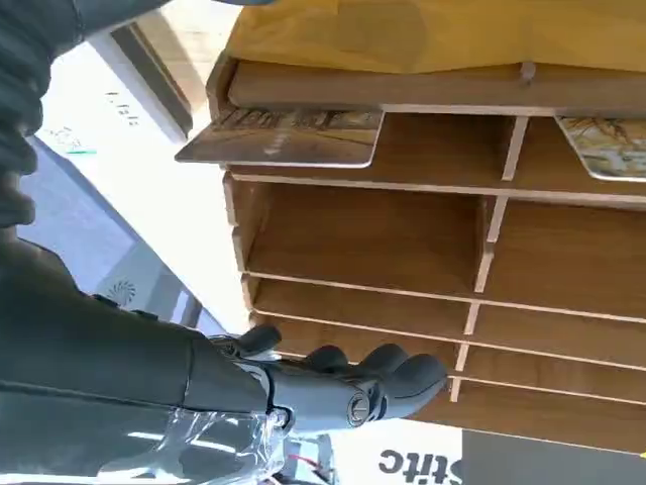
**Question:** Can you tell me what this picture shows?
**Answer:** A dark grey robotic hand and arm reach beside a brown wooden organiser with mostly empty compartments, with two picture cards sticking out of its upper slots.

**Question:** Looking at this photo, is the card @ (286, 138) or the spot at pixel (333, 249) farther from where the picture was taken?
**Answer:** the spot at pixel (333, 249)

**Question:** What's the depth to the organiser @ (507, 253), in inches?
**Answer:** 7.3 inches

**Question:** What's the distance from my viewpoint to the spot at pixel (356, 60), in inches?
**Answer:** 5.7 inches

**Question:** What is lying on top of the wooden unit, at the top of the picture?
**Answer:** a yellowish-brown sheet or envelope

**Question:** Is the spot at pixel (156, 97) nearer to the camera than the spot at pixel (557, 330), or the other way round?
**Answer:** the spot at pixel (557, 330)

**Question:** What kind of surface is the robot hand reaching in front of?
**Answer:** a wooden shelf unit with compartments

